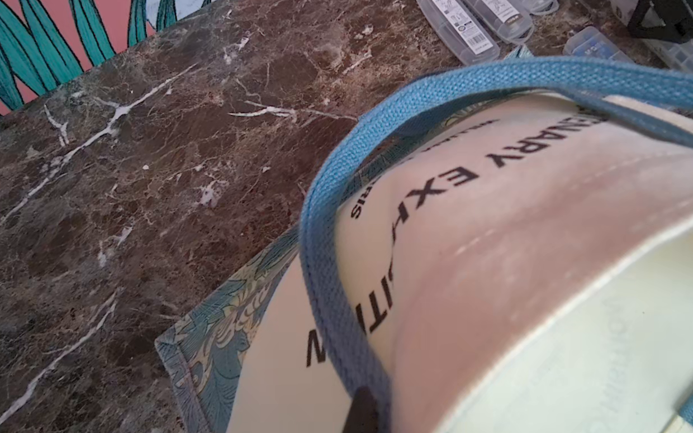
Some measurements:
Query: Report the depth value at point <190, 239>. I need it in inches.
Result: 16.2 inches
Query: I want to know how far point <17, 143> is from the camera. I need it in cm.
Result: 49.4 centimeters
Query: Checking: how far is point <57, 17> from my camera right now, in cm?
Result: 46.9 centimeters
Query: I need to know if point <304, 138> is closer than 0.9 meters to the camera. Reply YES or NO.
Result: YES
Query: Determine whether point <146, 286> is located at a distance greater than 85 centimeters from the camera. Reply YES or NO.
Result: NO
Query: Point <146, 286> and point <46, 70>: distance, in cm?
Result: 30.6 centimeters
